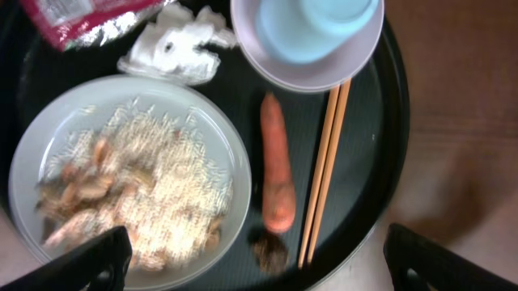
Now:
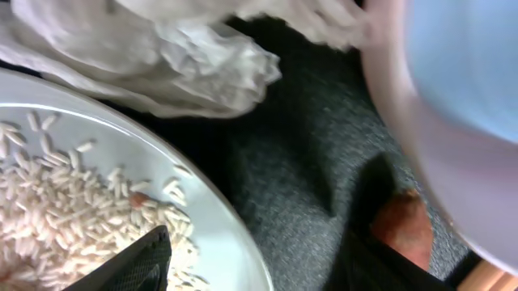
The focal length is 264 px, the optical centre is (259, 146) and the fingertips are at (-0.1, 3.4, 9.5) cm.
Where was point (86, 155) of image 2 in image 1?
[153, 110]
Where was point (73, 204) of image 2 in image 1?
[150, 133]
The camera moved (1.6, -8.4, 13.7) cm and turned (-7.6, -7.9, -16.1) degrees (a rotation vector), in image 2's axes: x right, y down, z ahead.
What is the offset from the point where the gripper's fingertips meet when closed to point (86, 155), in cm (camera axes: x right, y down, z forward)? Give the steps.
In image 1: (153, 110)
Lens distortion: small
Corrected for the turn = (153, 110) rotated by (7.6, 7.9, 16.1) degrees = (209, 53)
Shift in x = 209 - 86 = 123 px
Pixels from centre = 209 - 259 = -50 px
Depth = (focal length * move right - pixels from centre * move ahead) / shift = (264 * 1.6 - (-50) * 13.7) / 123 = (422.4 - (-685)) / 123 = 1107.4 / 123 = 9.0 cm
Right of the camera = (x - centre x) * depth / focal length = (86 - 259) * 9.0 / 264 = -5.9 cm
Down from the camera = (y - centre y) * depth / focal length = (155 - 146) * 9.0 / 264 = 0.3 cm
From the fingertips = (right, down, depth) - fingertips = (-5.9, 0.3, 9.0) - (-0.1, 3.4, 9.5) = (-5.8, -3.1, -0.5) cm
If I closed now, would that point be between the fingertips? no
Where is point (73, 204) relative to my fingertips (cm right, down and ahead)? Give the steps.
In image 1: (150, 133)
Lens distortion: small
Corrected for the turn = (150, 133) rotated by (7.6, 7.9, 16.1) degrees = (201, 75)
Shift in y = 75 - 204 = -129 px
Pixels from centre = 75 - 146 = -71 px
Depth = (focal length * move down - pixels from centre * move ahead) / shift = (264 * (-8.4) - (-71) * 13.7) / (-129) = (-2217.6 - (-972.7)) / (-129) = -1244.9 / (-129) = 9.7 cm
Right of the camera = (x - centre x) * depth / focal length = (73 - 259) * 9.7 / 264 = -6.8 cm
Down from the camera = (y - centre y) * depth / focal length = (204 - 146) * 9.7 / 264 = 2.1 cm
From the fingertips = (right, down, depth) - fingertips = (-6.8, 2.1, 9.7) - (-0.1, 3.4, 9.5) = (-6.7, -1.3, 0.2) cm
If I closed now, would that point be between the fingertips? no
